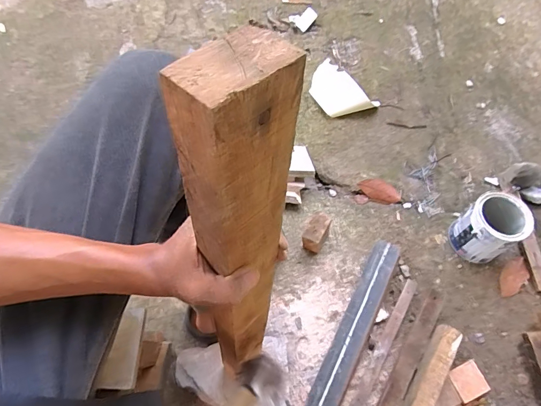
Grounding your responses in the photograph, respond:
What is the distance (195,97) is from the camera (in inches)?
6.21

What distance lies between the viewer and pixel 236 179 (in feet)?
0.664

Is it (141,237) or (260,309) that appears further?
(260,309)

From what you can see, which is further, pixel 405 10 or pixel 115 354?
pixel 405 10

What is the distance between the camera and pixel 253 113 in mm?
175

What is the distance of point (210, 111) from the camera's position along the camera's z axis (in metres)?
0.154

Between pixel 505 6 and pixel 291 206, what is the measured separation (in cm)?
100.0

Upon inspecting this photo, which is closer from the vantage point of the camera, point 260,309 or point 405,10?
point 260,309

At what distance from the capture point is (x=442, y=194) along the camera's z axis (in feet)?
2.992

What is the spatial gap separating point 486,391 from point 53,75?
1.252 meters

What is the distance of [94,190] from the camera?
1.217ft

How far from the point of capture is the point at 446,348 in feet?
2.191

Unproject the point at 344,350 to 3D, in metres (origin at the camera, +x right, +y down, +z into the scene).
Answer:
(0.138, 0.275, 0.703)

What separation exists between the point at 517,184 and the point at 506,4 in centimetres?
69.8

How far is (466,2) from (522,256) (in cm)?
84.5

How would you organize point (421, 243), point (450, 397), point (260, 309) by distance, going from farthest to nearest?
point (421, 243) > point (450, 397) > point (260, 309)

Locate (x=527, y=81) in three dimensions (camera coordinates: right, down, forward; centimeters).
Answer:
(72.9, -34.4, 107.1)

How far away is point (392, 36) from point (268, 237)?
1056 mm

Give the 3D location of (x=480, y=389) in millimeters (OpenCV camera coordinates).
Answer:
(394, 349, 708)

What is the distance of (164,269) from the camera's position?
32.3 centimetres

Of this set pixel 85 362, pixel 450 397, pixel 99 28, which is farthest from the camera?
pixel 99 28

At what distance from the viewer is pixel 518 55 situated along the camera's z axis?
1111mm

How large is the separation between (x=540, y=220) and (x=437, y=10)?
0.722 m
